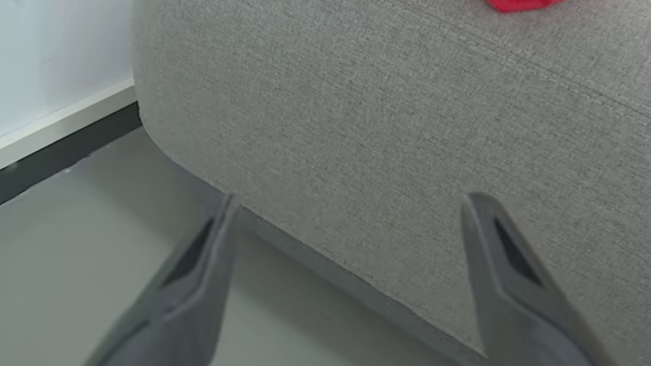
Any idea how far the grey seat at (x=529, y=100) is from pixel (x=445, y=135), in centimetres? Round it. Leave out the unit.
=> 5
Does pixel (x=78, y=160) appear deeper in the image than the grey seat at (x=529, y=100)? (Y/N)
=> Y
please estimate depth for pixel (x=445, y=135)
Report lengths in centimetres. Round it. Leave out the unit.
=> 34
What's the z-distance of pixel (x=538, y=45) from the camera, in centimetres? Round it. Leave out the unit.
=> 32
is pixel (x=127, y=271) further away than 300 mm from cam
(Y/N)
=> Y
